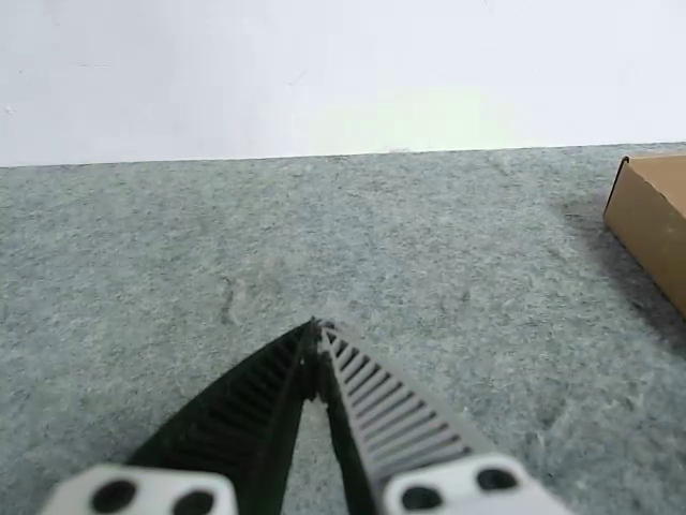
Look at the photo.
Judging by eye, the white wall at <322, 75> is 0.41 metres from the camera.
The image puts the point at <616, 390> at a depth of 0.24 metres.
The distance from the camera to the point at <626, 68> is 0.41 metres.
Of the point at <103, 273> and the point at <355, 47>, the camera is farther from the point at <355, 47>.
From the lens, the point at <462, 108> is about 0.43 metres away.
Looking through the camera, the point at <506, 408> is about 0.23 metres away.
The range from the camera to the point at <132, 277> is 0.33 metres.
